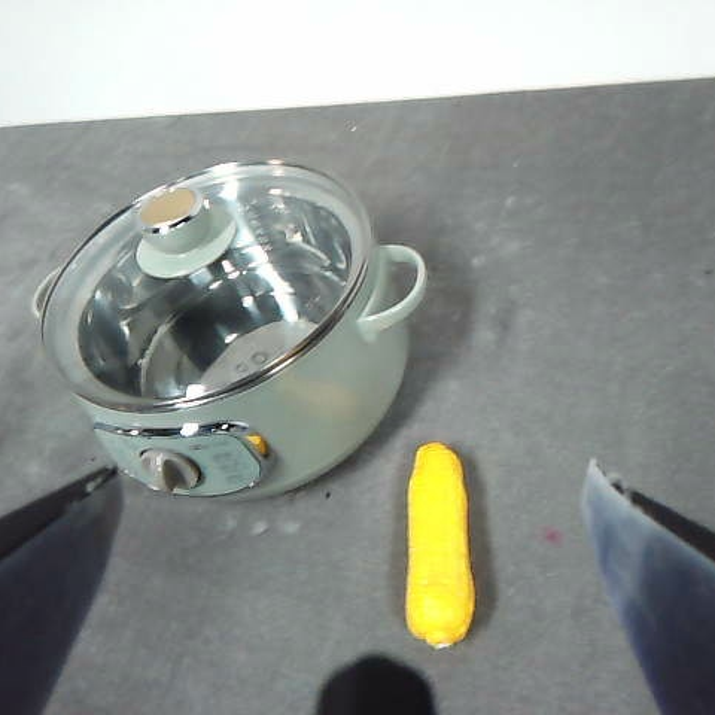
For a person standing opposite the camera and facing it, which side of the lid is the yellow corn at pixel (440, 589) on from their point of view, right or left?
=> left
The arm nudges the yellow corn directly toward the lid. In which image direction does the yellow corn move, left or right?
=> left
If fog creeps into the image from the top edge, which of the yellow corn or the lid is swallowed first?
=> the lid
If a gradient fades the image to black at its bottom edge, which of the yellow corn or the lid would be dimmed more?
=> the yellow corn
